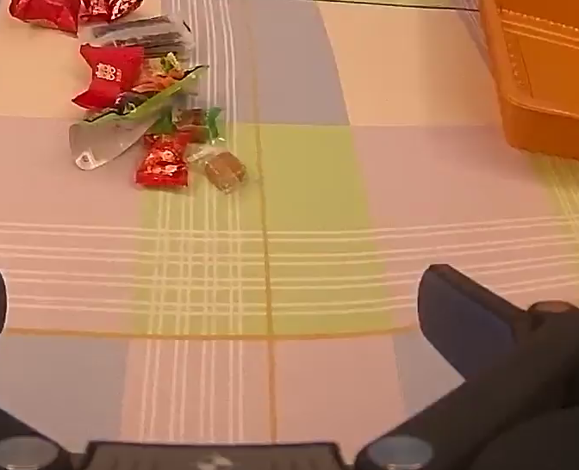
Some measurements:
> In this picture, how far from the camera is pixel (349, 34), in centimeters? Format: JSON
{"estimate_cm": 55.5}
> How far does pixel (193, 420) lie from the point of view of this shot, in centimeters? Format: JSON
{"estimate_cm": 32.3}
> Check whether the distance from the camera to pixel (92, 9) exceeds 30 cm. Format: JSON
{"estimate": true}
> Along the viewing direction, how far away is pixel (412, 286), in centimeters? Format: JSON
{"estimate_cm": 39.7}
